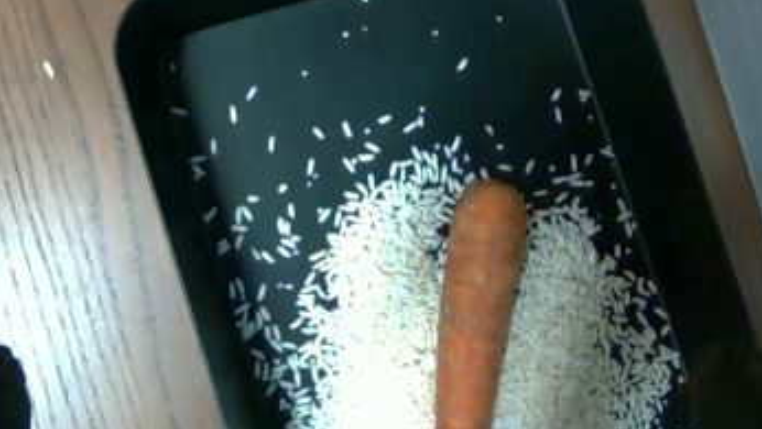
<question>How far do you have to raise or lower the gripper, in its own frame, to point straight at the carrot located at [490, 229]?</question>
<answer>Down 74 mm</answer>
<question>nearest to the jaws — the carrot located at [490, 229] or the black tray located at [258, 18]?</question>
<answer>The carrot</answer>
